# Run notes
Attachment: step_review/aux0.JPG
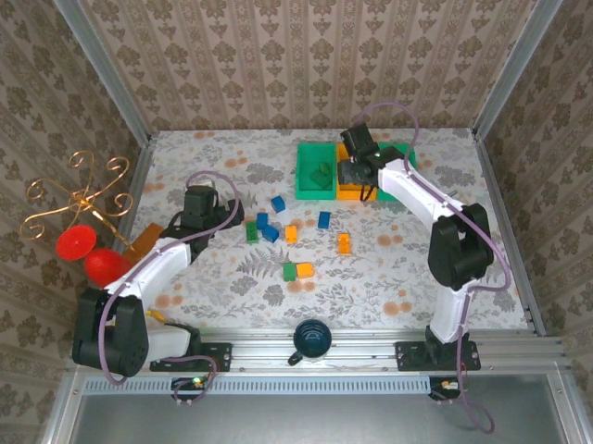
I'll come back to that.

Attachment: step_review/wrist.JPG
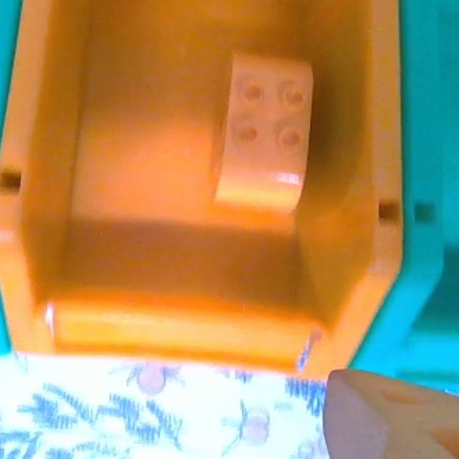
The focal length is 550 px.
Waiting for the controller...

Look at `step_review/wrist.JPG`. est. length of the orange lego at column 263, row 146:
2.3 inches
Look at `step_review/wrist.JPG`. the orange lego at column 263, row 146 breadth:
1.2 inches
